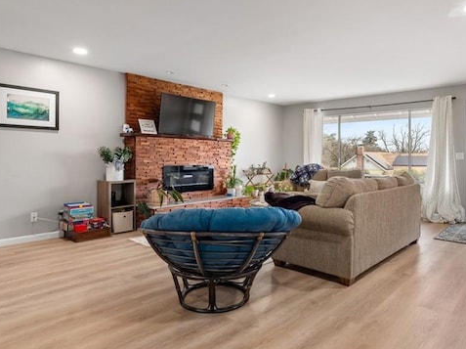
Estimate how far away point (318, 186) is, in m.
5.307
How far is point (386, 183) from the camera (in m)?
3.645
